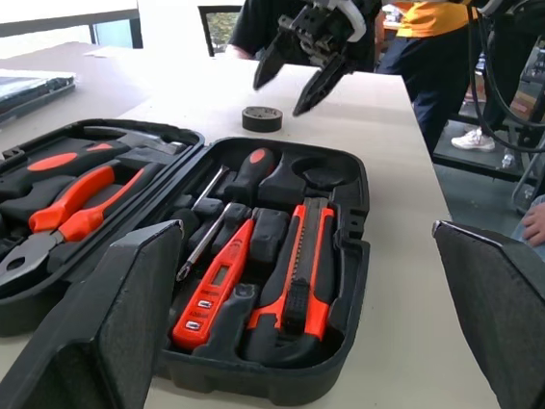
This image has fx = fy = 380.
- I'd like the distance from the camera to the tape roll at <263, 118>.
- Depth: 467 mm.
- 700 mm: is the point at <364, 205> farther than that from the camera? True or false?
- false
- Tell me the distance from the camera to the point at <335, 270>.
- Its depth is about 218 mm.
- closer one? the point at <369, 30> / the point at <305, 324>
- The point at <305, 324> is nearer the lens.
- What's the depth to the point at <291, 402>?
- The camera is 167 mm from the point at <291, 402>.
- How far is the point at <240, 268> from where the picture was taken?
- That's 220 mm.
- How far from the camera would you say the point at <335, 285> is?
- Around 208 mm.
